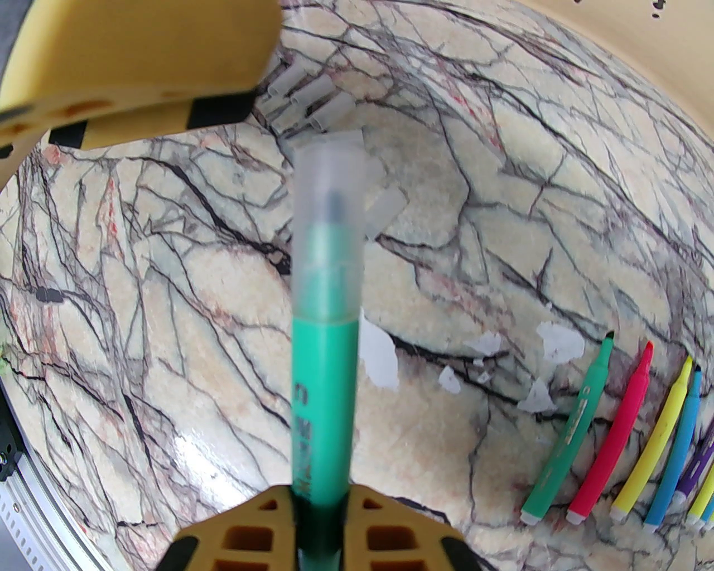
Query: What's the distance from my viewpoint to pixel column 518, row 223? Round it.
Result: 0.21 m
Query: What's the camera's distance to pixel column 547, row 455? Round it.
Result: 0.17 m
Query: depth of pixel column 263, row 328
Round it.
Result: 0.22 m
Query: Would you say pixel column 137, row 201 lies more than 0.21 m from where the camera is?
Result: yes
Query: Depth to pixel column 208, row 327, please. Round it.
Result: 0.23 m
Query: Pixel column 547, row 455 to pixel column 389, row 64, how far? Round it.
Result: 0.32 m
